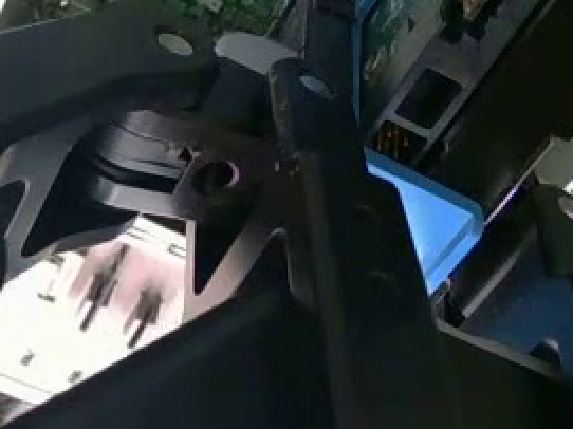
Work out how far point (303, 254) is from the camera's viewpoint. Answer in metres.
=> 0.084 m.
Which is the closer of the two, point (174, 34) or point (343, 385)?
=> Point (343, 385).
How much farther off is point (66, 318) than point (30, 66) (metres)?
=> 0.569 m.
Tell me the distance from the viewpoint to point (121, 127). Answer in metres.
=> 0.105 m.
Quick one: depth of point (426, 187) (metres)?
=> 0.125 m.
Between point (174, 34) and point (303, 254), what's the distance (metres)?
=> 0.041 m.
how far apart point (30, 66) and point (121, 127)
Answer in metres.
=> 0.016 m.
